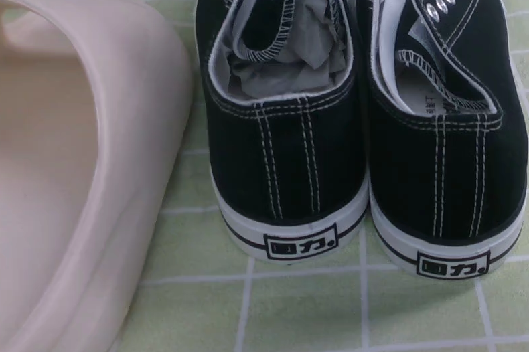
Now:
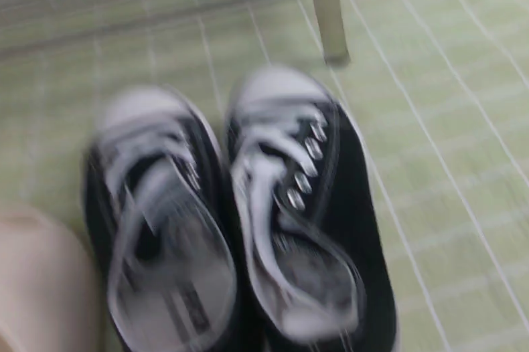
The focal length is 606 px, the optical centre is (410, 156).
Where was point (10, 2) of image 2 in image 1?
out of view
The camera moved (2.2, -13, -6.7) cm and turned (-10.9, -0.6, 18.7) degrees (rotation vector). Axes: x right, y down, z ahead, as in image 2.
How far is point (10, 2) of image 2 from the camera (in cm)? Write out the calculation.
Match in image 1: out of view, so can't triangulate
Depth ≈ 54.8 cm
